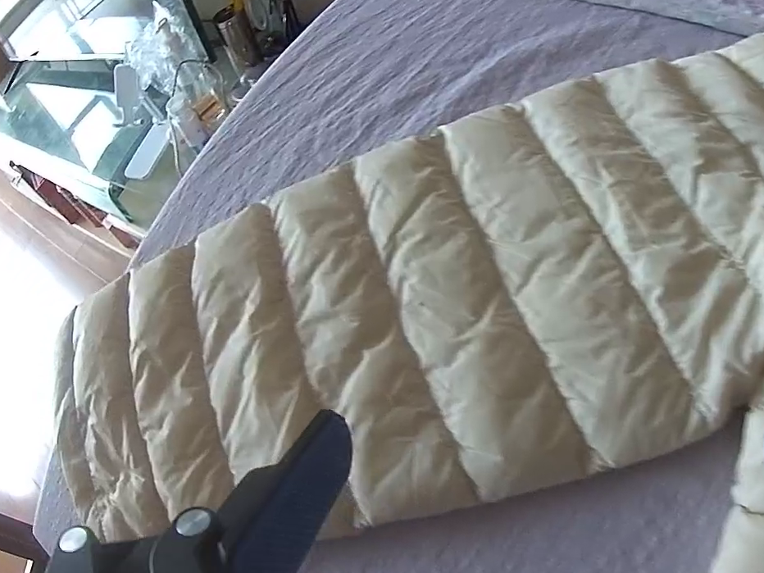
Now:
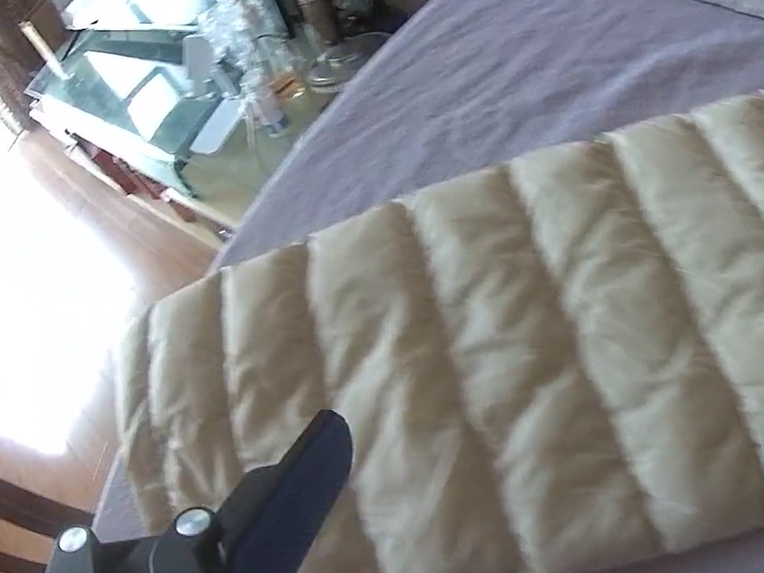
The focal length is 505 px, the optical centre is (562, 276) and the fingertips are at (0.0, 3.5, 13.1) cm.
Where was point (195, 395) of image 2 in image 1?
[106, 377]
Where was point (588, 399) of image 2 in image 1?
[405, 359]
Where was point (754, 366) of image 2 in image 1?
[556, 324]
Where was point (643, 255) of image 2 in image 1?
[458, 230]
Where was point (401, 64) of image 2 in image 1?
[282, 81]
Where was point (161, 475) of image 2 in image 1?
[83, 449]
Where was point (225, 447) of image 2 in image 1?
[129, 419]
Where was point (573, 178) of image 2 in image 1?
[402, 169]
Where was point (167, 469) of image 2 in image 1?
[87, 443]
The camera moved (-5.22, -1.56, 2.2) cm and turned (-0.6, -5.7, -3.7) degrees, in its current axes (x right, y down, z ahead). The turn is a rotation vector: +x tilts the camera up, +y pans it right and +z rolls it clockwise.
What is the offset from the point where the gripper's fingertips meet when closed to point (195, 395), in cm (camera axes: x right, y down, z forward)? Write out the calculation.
In image 1: (106, 377)
Lens distortion: large, but it mostly cancels out here
With the camera's turn undone = (106, 377) rotated by (0.6, 5.7, 3.7) degrees = (186, 338)
Disparity in y = 338 - 395 = -57 px
Pixels from centre = 338 - 276 = 62 px
Depth = (focal length * move down - pixels from centre * move ahead) / disparity = (505 * (-1.56) - 62 * 2.2) / (-57) = (-787.8 - 136.4) / (-57) = -924.2 / (-57) = 16.2 cm
Right of the camera: about -15.0 cm
Down from the camera: about 4.9 cm
From the fingertips = (right, down, depth) - fingertips = (-15.0, 4.9, 16.2) - (0.0, 3.5, 13.1) = (-15.0, 1.4, 3.1) cm
Would closing now pinch that exact spot? no
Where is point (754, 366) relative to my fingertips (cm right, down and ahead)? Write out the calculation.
In image 1: (556, 324)
Lens distortion: too large to triangulate
Depth by eye: about 16.8 cm
Right of the camera: about 6.8 cm
Down from the camera: about 3.2 cm
From the fingertips = (right, down, depth) - fingertips = (6.8, 3.2, 16.8) - (0.0, 3.5, 13.1) = (6.8, -0.3, 3.7) cm
Would closing now pinch that exact spot? no
